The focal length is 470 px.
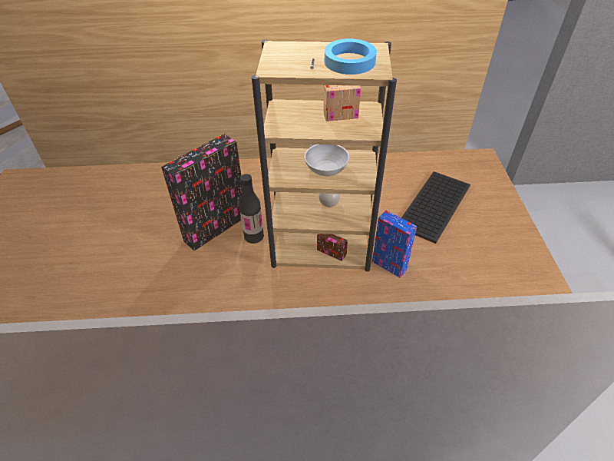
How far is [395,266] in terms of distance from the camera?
1.28 meters

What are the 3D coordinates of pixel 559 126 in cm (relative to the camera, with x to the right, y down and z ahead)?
(125.4, -51.6, 230.8)

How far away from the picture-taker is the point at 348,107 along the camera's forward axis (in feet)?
3.38

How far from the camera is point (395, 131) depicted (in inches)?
75.42

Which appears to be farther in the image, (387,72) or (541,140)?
(541,140)

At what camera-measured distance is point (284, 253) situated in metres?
1.34

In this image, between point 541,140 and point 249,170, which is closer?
point 249,170

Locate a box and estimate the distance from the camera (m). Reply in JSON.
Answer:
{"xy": [206, 190], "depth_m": 1.274}

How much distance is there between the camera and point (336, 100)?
3.327 ft

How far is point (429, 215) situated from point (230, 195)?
61.0cm

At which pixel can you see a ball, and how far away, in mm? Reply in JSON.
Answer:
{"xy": [329, 199], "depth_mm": 1229}

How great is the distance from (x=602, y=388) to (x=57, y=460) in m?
1.45

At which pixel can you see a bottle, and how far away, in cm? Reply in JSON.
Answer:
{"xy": [250, 211], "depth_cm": 129.4}

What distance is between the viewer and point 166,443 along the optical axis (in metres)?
1.25

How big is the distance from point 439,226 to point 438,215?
0.05 m

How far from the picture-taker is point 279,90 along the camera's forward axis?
1753 millimetres

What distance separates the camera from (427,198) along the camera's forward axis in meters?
1.49

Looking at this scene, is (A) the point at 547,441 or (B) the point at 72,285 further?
(A) the point at 547,441

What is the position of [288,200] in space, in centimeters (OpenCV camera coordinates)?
(-5.2, -8.2, 128.8)

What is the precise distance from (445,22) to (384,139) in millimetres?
866
